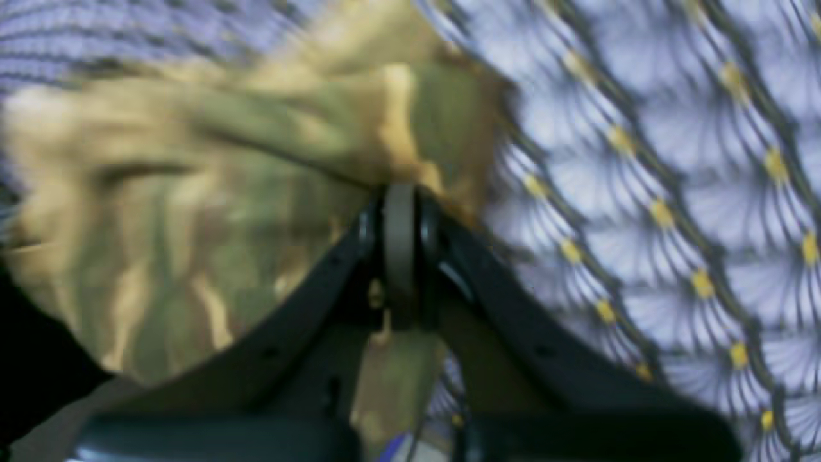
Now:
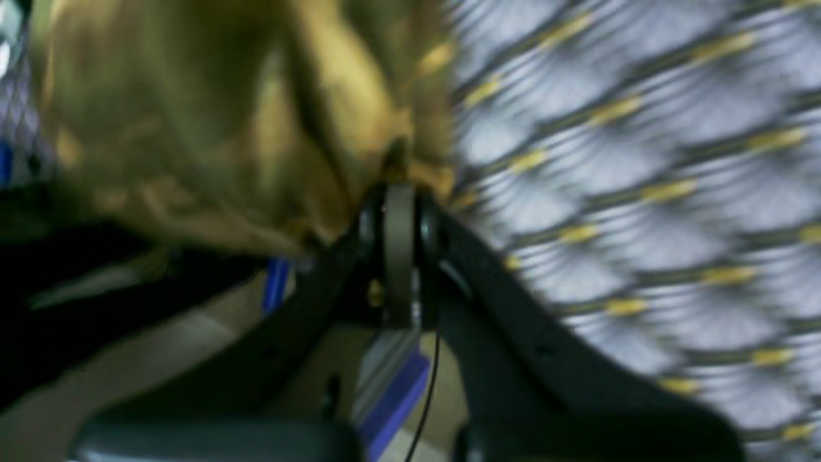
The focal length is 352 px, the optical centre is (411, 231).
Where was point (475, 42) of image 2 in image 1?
hidden
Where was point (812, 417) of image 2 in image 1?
out of view
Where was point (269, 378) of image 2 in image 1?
on the gripper
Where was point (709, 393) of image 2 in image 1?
out of view
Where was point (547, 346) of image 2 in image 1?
on the gripper
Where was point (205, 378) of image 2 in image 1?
on the gripper
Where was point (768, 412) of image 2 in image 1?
out of view
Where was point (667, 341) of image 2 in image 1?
hidden
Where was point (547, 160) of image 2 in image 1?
hidden
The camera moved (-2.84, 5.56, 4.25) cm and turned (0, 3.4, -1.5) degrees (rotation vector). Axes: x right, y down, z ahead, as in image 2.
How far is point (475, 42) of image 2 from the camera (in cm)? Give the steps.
Match in image 1: hidden, so can't triangulate
Depth ≈ 10.9 cm
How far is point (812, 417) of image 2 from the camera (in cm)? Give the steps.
Match in image 1: out of view, so can't triangulate
Depth ≈ 9.8 cm
